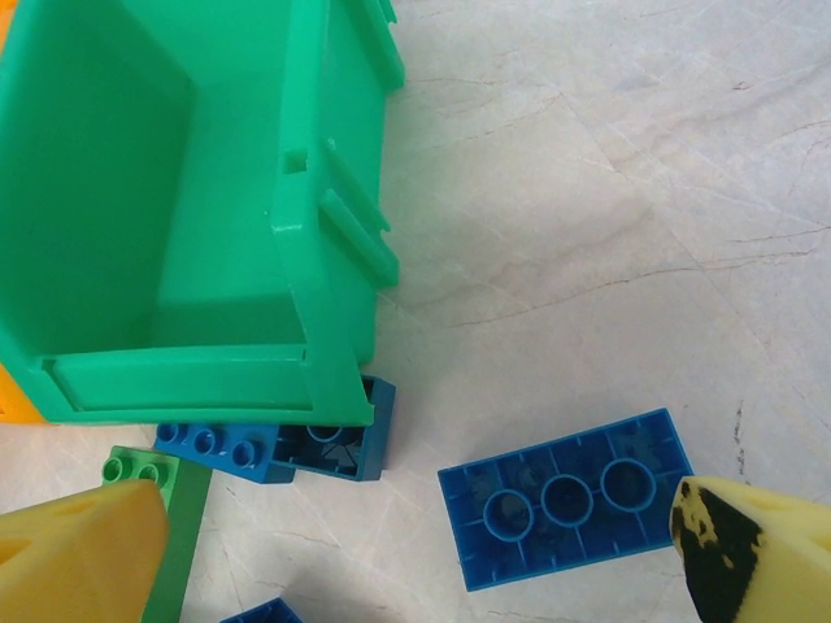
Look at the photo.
Suppose the blue lego at (584, 499) doesn't move. Would the gripper need to move left to come in line with it? Write 1 for yes and 0 for no.
Answer: 0
The glossy green bin at (198, 260) stays where it is. Does the blue lego at (584, 499) need to be moved left or right to reach it?
Answer: left
Is the green brick at (183, 480) too far for the gripper's fingertips, given they can travel 30 centimeters at most? Write 1 for yes and 0 for no.
Answer: 0
Hey, in this wrist-cam shot, is the blue lego at (584, 499) down or up from the glossy green bin at (198, 260)?
Answer: down
Depth relative to the camera, the blue lego at (584, 499) vs the glossy green bin at (198, 260): closer or farther?
Answer: closer
